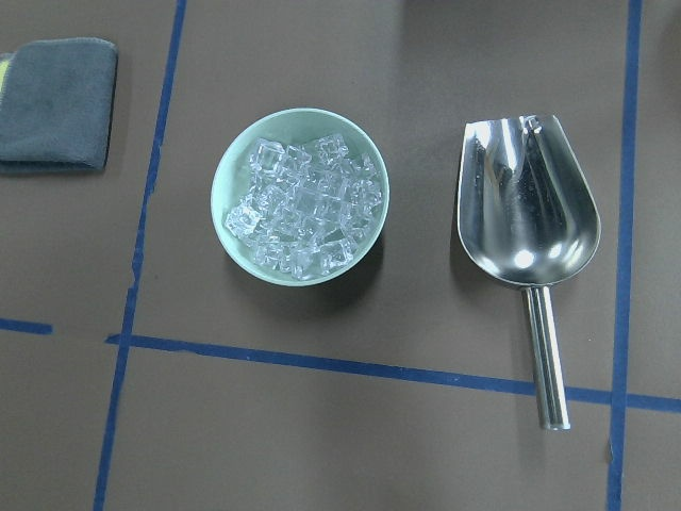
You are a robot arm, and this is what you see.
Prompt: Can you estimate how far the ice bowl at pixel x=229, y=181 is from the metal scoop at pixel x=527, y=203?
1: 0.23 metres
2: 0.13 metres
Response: 1

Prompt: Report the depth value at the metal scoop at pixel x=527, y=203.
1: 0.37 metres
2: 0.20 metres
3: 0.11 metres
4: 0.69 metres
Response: 1

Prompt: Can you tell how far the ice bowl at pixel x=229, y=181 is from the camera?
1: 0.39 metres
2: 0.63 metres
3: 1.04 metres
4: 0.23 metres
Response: 1

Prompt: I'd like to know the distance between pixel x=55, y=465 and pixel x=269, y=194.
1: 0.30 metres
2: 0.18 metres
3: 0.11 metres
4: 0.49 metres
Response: 1

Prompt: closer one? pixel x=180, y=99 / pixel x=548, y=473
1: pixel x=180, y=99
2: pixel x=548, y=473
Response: 2

